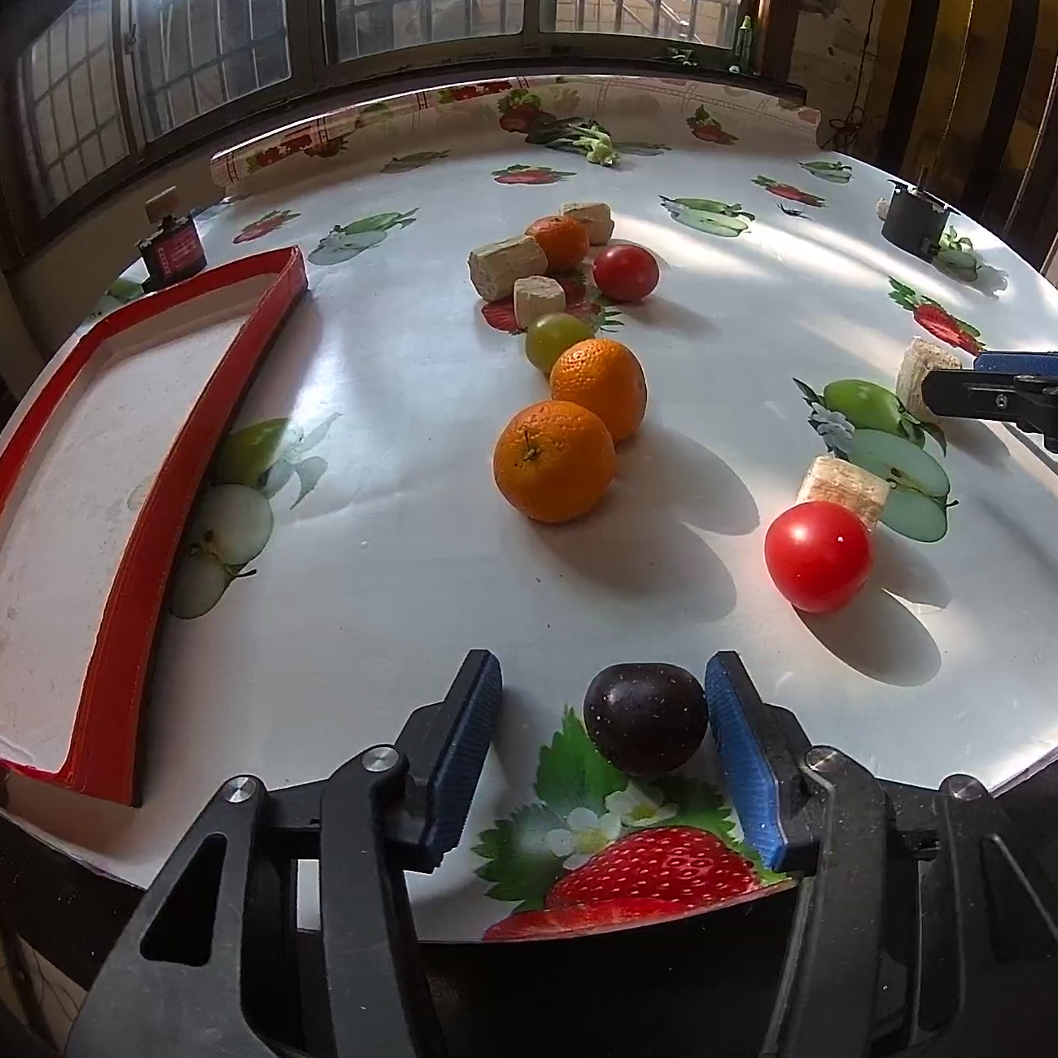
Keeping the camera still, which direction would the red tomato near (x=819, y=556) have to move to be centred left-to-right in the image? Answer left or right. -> left
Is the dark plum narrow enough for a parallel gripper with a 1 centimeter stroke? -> no
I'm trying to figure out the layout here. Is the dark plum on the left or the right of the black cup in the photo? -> left
